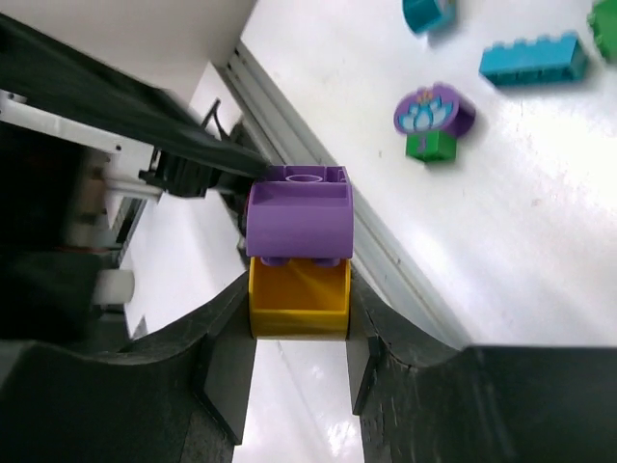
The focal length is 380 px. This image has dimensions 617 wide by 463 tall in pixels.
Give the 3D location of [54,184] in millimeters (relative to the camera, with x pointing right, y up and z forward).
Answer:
(-108, 18, 153)

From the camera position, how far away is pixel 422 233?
1.151ft

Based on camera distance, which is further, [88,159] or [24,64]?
[88,159]

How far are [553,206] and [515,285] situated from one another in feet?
0.212

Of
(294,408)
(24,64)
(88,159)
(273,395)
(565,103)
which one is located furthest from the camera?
(273,395)

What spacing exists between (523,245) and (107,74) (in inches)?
11.24

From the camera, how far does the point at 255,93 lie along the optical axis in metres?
0.599

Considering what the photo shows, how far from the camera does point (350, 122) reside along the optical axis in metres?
0.434

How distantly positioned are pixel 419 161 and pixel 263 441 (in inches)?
15.74

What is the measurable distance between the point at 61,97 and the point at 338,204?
83mm

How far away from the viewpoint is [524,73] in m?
0.282

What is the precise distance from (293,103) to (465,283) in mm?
335

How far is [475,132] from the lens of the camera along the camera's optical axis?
0.322 m

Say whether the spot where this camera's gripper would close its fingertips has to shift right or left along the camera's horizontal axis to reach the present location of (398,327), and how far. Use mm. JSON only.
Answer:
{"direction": "right", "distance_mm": 25}

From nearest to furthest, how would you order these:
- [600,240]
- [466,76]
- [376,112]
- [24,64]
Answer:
[24,64], [600,240], [466,76], [376,112]

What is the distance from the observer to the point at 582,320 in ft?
0.831

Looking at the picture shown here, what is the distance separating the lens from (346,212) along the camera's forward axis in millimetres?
113

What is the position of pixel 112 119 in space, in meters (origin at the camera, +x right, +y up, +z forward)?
(-0.058, 0.031, 0.107)

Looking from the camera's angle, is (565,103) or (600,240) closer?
(600,240)

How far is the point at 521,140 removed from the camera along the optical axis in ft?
0.966

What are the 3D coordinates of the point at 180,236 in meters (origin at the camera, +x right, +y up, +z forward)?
(-0.266, -0.016, 0.736)

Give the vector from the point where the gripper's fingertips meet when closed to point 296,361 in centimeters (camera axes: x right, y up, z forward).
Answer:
(-1.9, -14.1, 30.8)

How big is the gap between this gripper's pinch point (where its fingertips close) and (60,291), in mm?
101

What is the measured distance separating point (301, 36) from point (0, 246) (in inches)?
18.72

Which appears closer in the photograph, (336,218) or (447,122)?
(336,218)

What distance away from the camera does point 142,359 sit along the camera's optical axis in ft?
0.202

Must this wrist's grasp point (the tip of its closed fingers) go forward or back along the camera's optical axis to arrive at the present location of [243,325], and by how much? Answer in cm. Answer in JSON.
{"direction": "back", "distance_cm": 3.9}
